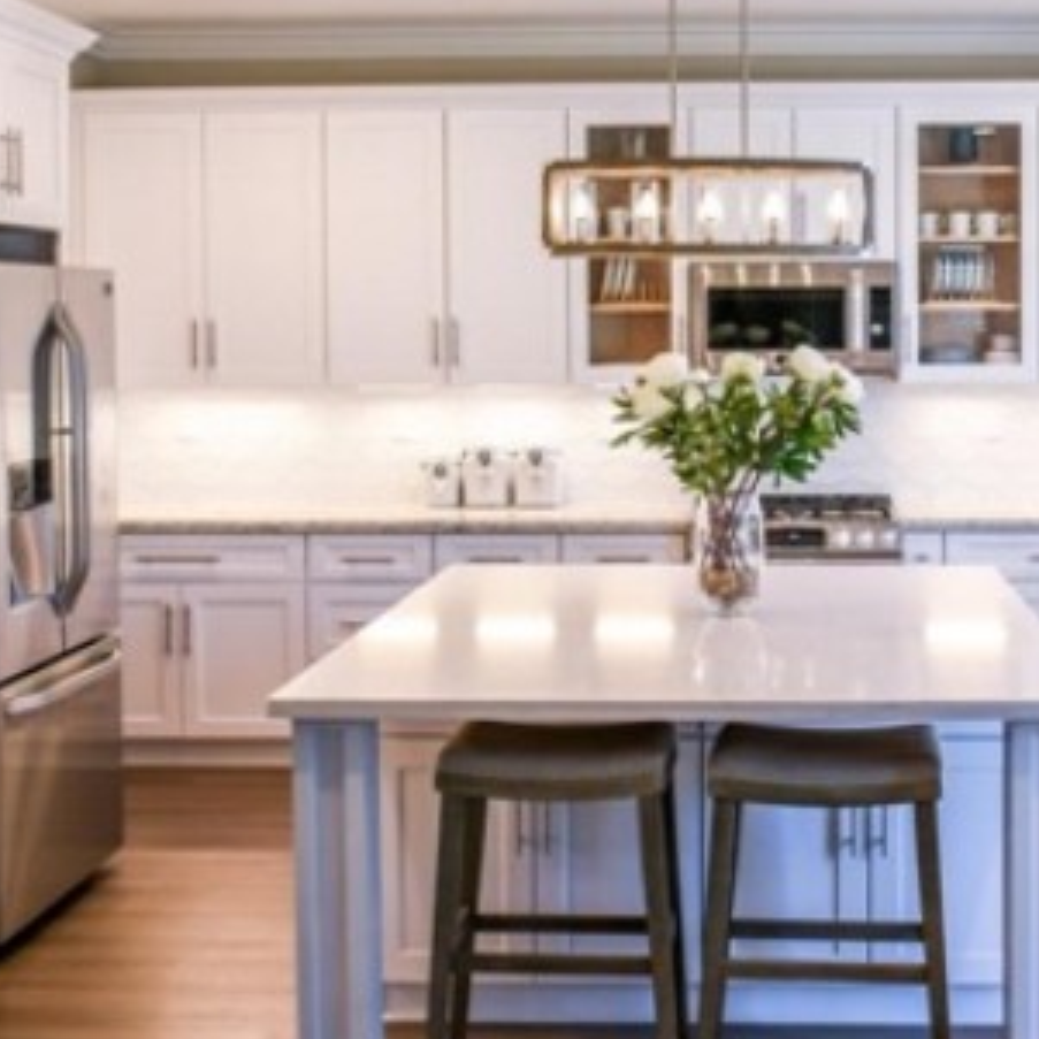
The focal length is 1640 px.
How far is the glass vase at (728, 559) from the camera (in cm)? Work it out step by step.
Opposite edges: (732, 494), (731, 612)
Actual size ≈ 26.7 cm
Apparent size = √((732 − 731)² + (612 − 494)²) = 118 px
Depth = focal length × actual size ÷ apparent size = 1640 × 26.7 ÷ 118 = 371.1 cm
